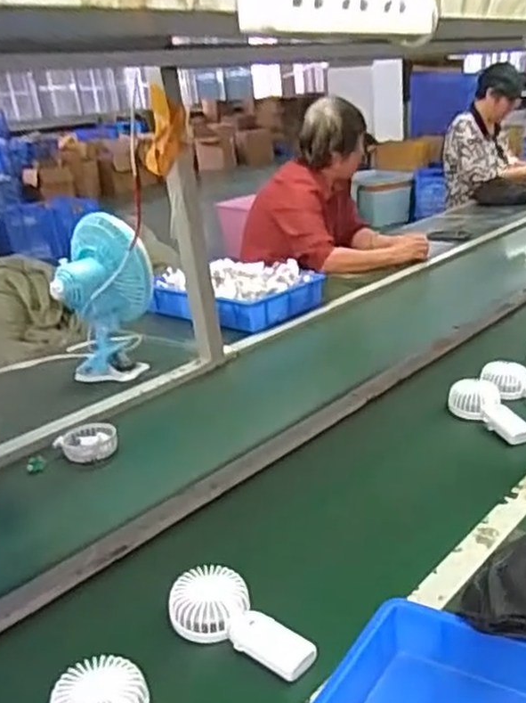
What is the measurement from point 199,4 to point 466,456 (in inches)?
34.03

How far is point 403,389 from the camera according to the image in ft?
4.393

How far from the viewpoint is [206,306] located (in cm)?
152.8

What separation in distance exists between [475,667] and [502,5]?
2.019 ft

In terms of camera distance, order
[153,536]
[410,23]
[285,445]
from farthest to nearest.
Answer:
[285,445] > [153,536] > [410,23]

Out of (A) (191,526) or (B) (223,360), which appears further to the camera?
(B) (223,360)

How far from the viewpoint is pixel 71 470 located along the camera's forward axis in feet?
3.848

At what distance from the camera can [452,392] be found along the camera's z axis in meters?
1.217

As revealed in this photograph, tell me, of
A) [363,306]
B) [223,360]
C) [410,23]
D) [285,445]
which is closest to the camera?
[410,23]

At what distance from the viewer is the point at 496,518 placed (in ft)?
2.801

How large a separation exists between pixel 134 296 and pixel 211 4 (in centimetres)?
115.4

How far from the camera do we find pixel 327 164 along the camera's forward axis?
251.2 cm

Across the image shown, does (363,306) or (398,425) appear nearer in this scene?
(398,425)

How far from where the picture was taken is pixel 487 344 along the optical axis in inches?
60.70

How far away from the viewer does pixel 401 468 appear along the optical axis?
1107 mm

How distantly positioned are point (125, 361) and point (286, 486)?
0.617 metres

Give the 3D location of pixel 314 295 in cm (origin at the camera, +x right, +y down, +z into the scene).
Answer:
(14.6, -14.3, 189.5)

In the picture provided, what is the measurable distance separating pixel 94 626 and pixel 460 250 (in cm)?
204.6

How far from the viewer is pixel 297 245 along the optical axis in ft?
8.015

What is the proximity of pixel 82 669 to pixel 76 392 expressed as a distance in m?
1.016

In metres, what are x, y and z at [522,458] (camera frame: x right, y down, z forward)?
(0.424, 0.175, 1.054)

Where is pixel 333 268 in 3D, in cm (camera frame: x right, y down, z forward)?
(24.0, -26.2, 230.7)

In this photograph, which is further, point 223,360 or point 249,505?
point 223,360
